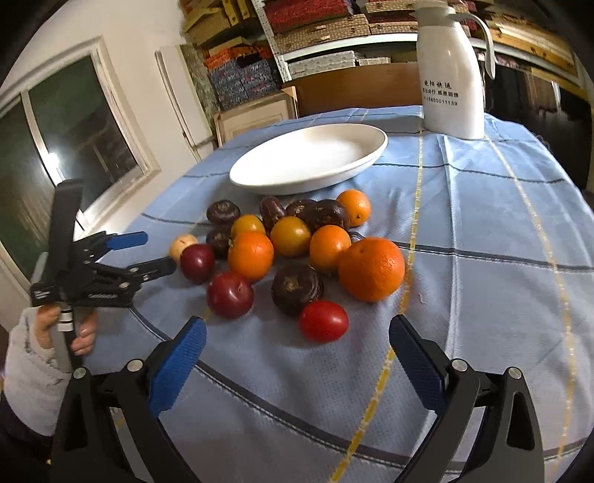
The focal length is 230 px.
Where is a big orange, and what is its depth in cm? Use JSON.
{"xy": [372, 267], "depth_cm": 14.1}
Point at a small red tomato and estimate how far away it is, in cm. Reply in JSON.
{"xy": [322, 319], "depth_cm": 13.8}
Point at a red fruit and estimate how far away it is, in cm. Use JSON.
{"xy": [196, 260], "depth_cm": 21.6}
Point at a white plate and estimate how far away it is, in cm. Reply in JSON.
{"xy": [312, 158], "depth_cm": 37.3}
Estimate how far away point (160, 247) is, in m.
0.326
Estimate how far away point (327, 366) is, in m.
0.136
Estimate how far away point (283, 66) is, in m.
1.020
